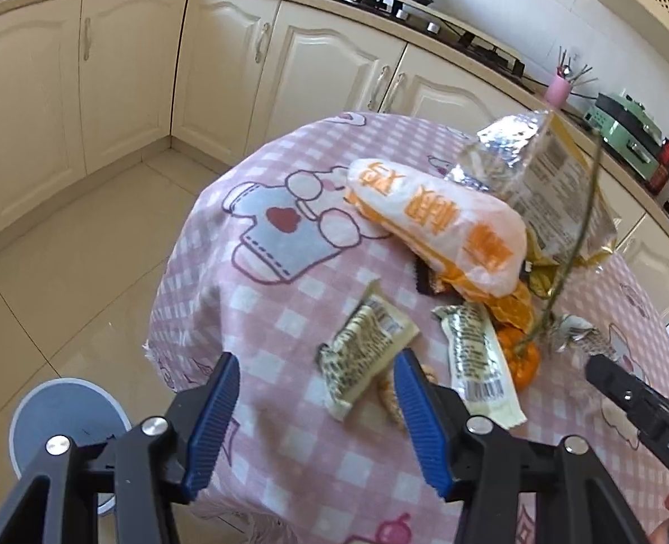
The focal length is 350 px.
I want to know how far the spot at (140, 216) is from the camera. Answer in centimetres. 104.5
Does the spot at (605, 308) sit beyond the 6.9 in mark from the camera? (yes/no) Yes.
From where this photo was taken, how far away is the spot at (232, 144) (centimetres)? 118.4
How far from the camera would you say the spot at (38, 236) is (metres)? 0.836
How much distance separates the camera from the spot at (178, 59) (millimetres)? 1032
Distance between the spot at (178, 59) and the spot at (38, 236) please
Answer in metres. 0.824
